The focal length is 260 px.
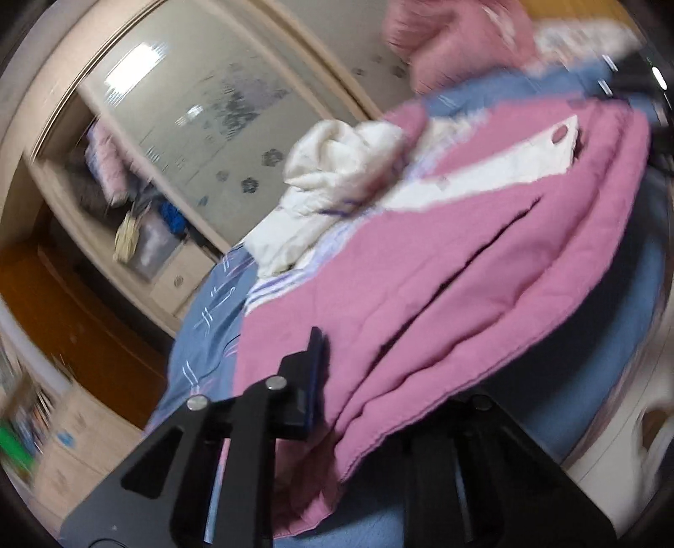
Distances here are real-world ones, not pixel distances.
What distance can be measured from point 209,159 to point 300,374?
4.030 ft

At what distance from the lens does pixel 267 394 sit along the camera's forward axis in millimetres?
71

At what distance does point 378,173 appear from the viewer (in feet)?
1.291

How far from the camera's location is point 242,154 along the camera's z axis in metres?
1.071

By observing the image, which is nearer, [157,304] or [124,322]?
[157,304]

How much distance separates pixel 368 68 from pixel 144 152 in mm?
1206

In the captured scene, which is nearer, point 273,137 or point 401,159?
point 401,159

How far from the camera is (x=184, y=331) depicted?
0.670 m

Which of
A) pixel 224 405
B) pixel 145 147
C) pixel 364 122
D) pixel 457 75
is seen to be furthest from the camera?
pixel 364 122

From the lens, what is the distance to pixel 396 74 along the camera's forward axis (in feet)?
3.650

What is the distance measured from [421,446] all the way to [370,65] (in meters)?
1.508

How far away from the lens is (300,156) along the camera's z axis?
46.6 centimetres

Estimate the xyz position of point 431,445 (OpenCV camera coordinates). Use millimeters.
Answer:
(24, 44, 50)

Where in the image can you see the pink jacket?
(442, 295)

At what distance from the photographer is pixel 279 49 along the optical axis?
36.25 inches

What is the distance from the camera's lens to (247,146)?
1.066 meters

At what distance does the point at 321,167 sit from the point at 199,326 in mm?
489

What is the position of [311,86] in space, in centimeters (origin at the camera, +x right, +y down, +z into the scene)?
(-12.3, -89.0, 105.4)
